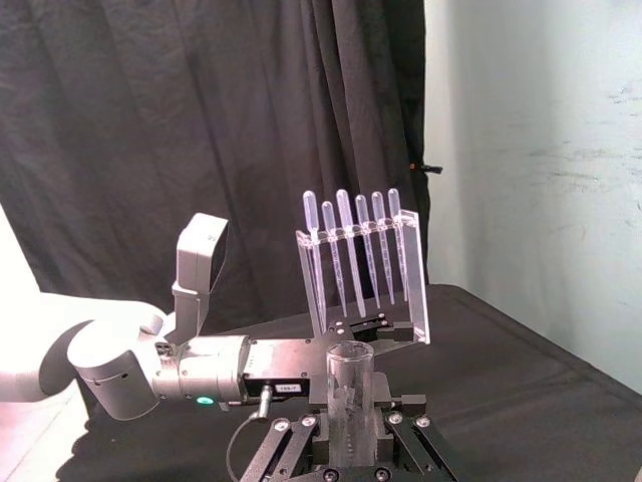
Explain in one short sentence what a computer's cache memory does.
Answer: Cache memory keeps frequently used data close to the processor so it can be reached quickly.
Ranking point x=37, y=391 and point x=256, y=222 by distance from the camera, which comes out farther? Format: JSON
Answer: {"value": "point x=256, y=222"}
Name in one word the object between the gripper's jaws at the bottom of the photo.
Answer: Cylinder
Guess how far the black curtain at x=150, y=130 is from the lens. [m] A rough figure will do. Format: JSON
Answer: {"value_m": 1.12}
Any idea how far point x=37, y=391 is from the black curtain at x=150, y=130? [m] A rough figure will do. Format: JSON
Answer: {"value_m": 0.93}
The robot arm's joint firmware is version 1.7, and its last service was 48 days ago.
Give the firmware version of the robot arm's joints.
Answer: Version 1.7
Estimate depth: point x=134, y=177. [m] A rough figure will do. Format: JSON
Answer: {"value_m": 1.15}
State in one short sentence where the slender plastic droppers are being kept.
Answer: The droppers are standing in a clear rack.
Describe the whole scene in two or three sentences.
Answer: A white and grey robot arm reaches in from the left over a dark-covered surface, near a clear rack of slender plastic droppers. A clear cylinder stands among black gripper parts in the foreground. Behind them hangs a dark curtain, with a pale wall to the right.
